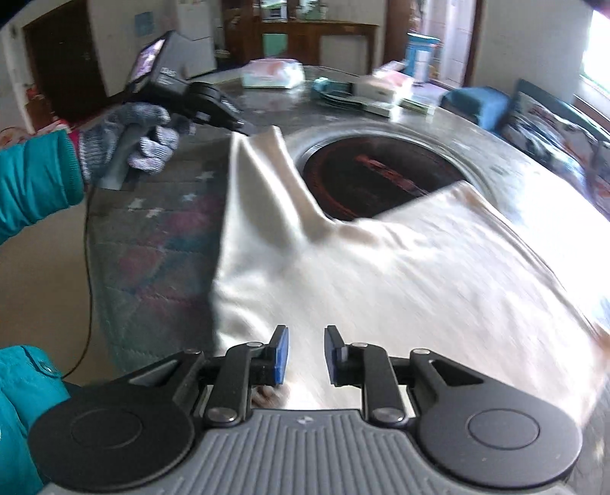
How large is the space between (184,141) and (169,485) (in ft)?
1.565

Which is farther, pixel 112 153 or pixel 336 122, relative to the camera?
pixel 336 122

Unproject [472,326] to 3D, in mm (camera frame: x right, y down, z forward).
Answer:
(133, 50, 193)

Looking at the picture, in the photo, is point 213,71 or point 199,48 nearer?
point 199,48

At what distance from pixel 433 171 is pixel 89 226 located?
465 mm

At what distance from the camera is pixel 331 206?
0.294 metres

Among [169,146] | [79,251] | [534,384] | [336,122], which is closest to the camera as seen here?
[534,384]

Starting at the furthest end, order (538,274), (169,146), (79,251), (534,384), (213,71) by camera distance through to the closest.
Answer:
(213,71) → (79,251) → (169,146) → (538,274) → (534,384)

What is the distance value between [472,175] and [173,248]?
0.395 m

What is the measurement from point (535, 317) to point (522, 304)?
1.8 centimetres

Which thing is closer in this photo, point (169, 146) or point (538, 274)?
point (538, 274)

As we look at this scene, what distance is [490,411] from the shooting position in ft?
0.157

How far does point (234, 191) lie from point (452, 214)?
0.796ft

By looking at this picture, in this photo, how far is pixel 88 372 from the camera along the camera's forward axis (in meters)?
0.796

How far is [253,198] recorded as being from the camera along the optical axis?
29.1 centimetres

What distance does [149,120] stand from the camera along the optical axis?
22.6cm

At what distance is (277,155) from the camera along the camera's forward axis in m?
0.335

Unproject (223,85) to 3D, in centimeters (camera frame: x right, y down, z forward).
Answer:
(-21.4, -46.7, 61.1)

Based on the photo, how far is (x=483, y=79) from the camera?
4.640 feet

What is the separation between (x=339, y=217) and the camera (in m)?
0.282

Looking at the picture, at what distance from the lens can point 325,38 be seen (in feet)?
6.344

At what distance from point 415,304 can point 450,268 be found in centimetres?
5.6

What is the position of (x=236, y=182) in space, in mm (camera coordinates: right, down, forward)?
(-78, -93, 307)
